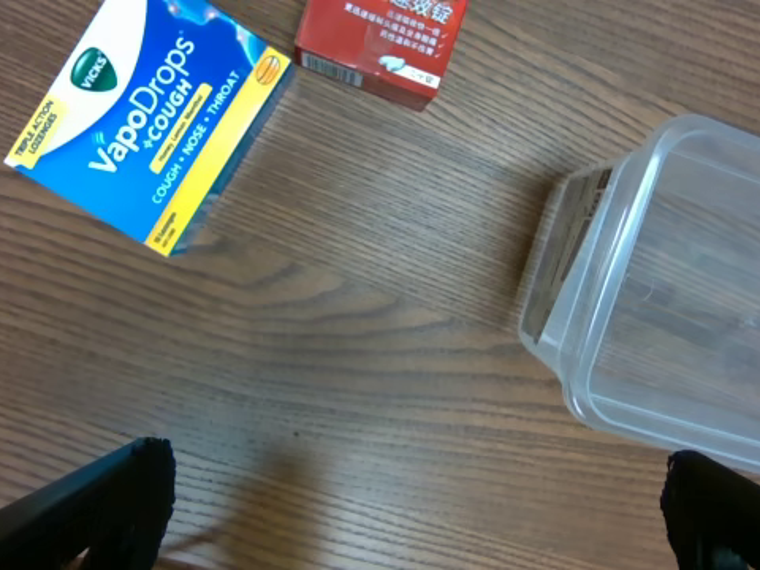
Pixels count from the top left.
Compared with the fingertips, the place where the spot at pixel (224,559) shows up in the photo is lower.
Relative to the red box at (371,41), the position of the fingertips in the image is lower.
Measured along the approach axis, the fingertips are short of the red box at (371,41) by 20.0 cm.
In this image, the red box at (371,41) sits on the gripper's left.
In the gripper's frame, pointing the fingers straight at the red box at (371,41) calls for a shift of 2.2 cm to the left and 7.0 cm up.
